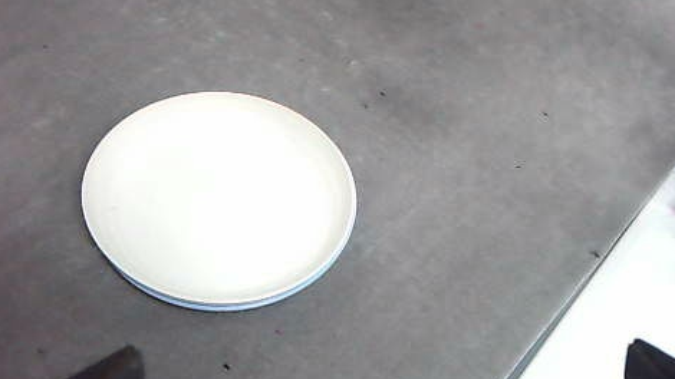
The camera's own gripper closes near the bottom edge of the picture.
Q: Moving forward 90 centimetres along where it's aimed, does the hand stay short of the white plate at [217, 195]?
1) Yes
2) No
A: 2) No
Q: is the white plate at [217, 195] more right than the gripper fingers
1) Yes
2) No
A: 2) No
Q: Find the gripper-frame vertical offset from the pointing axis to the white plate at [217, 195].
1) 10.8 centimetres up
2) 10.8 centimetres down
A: 2) 10.8 centimetres down
